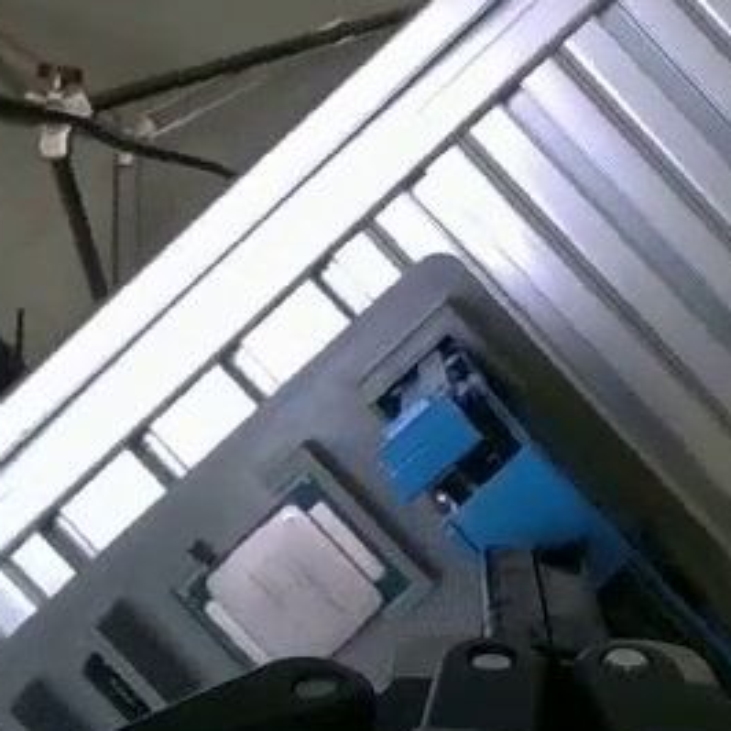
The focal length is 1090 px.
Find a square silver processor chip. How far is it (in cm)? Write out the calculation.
Pixel: (287, 592)
Edge pixels: (241, 541), (342, 642)
Apparent size = √((342 - 241)² + (642 - 541)²) = 143 px
Real size ≈ 4.2 cm
Distance from the camera = focal length × real size / apparent size = 1090 × 4.2 / 143 = 32.0 cm
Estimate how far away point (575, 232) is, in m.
0.34
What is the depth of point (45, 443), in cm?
33.5
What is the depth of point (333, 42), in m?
1.13
